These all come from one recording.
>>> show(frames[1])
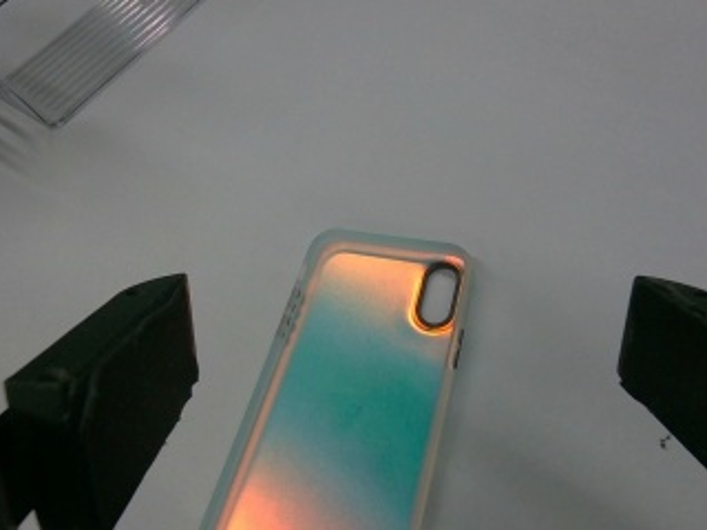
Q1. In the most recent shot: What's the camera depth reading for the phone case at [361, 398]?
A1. The phone case at [361, 398] sits about 18.5 centimetres away.

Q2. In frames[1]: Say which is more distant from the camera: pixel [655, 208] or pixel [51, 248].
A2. Pixel [51, 248] is the farther one.

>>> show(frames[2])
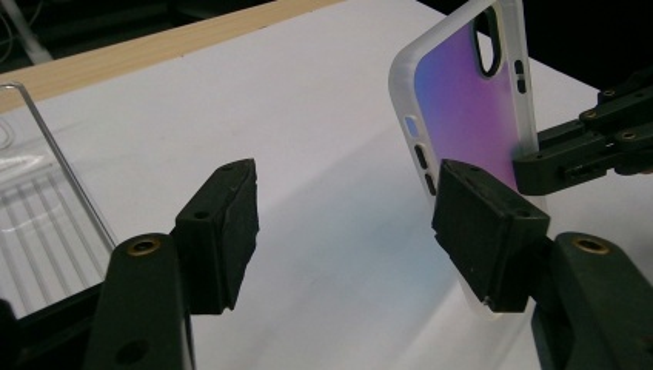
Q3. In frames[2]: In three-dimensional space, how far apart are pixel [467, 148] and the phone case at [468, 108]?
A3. Close to 1.8 centimetres.

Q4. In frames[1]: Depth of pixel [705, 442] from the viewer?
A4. I'd estimate 7.2 centimetres.

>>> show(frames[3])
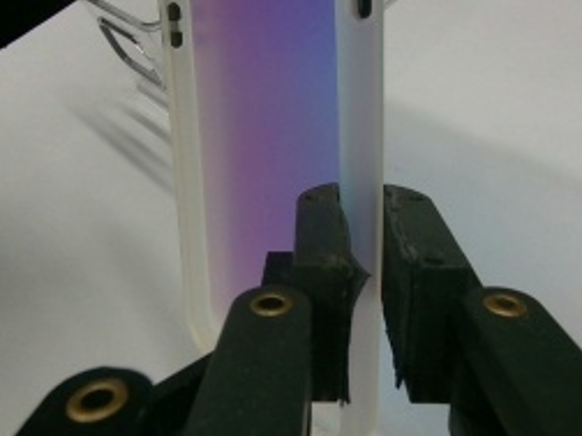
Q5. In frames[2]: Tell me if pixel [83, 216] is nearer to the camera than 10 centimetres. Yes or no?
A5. No.

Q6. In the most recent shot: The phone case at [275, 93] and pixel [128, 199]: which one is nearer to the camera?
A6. Pretty sure it's the phone case at [275, 93].

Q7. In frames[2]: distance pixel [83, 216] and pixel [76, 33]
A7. My estimate is 163.9 centimetres.

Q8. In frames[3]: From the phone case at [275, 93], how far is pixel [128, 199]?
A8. ~17.5 centimetres

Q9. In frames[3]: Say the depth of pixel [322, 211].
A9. 8.5 centimetres from the camera.

